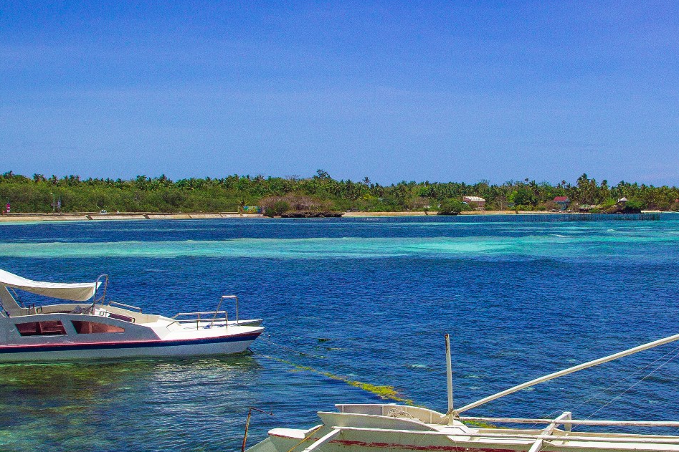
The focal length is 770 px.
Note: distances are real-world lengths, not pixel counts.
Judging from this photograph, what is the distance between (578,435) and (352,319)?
23583 millimetres

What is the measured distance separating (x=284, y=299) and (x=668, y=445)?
3389 centimetres

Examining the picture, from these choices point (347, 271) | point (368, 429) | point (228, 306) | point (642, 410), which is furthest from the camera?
point (347, 271)

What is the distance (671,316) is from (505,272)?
25233 mm

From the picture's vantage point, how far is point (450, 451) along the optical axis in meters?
13.9

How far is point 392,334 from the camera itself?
1274 inches

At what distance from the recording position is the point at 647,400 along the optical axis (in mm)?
20311

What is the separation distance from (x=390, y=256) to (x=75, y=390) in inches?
2153

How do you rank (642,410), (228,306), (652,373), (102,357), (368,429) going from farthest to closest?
(228,306) > (102,357) > (652,373) > (642,410) > (368,429)

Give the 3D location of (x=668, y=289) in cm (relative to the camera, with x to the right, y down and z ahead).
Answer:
(2073, 408, 4591)

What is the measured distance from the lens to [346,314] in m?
38.7

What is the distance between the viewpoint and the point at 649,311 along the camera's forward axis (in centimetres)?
3669

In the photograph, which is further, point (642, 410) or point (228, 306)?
point (228, 306)

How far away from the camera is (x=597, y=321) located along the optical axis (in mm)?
34346

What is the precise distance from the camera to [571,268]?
61.7 m

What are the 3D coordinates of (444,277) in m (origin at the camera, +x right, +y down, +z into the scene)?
(7.84, 3.83, 55.66)

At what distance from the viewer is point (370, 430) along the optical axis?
47.7 ft

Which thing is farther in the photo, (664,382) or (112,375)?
(112,375)

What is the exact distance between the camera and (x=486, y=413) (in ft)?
65.8

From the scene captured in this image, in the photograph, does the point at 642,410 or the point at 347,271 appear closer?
the point at 642,410

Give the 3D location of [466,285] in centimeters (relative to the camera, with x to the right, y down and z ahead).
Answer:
(853, 400, 5033)

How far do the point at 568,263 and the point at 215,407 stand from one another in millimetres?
50859

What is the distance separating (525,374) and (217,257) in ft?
193
